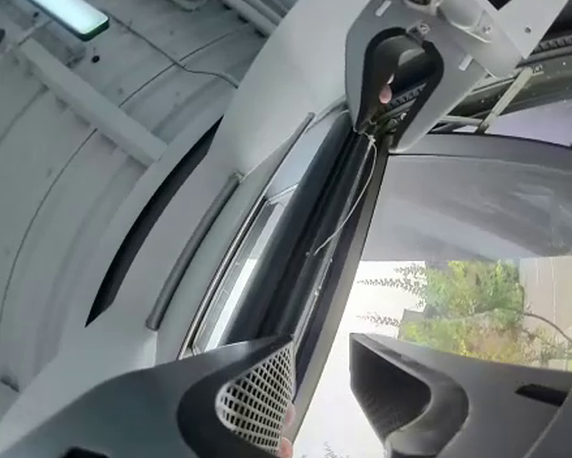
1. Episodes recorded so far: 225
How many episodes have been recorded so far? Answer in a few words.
225 episodes
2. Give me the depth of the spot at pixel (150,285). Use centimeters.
72.4
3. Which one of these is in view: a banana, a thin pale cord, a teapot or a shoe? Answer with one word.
Cord
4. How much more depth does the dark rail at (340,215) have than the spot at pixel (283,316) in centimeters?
4.9
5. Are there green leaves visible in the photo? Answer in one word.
Yes
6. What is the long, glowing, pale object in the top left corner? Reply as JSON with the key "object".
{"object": "light"}
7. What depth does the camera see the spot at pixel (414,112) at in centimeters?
11.8
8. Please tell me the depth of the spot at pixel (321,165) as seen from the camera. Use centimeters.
31.6
